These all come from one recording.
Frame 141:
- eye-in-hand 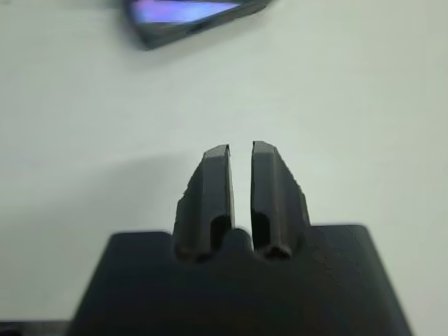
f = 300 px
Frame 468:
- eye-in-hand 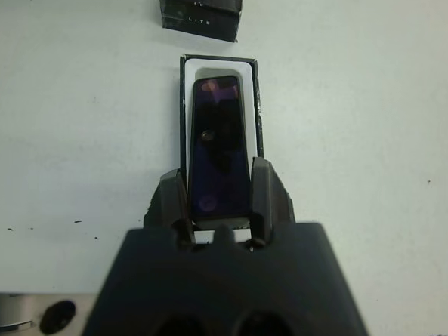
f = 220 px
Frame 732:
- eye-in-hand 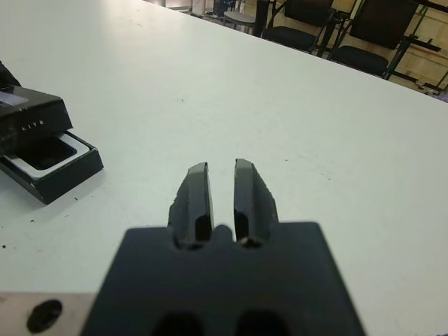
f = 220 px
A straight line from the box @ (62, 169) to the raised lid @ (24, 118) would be 4.0 centimetres long.
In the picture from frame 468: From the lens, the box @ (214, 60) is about 14.2 centimetres away.
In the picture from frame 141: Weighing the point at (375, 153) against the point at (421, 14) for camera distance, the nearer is the point at (375, 153).
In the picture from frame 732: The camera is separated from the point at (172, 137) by 23.5 centimetres.
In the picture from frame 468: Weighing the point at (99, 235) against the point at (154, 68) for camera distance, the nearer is the point at (99, 235).
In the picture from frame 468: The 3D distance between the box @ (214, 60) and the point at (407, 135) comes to 16.3 centimetres.
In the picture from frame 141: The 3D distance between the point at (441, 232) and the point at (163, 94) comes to 23.5 centimetres.
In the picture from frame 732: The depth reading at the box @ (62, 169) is 15.8 centimetres.
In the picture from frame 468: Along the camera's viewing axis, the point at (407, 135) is 17.7 centimetres out.
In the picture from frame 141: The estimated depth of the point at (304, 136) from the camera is 18.6 centimetres.
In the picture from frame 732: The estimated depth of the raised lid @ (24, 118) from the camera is 14.7 centimetres.
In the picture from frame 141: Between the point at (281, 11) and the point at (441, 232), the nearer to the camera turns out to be the point at (281, 11).
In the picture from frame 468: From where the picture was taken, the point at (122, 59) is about 16.0 centimetres away.
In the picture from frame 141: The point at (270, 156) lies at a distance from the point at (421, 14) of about 25.1 centimetres.
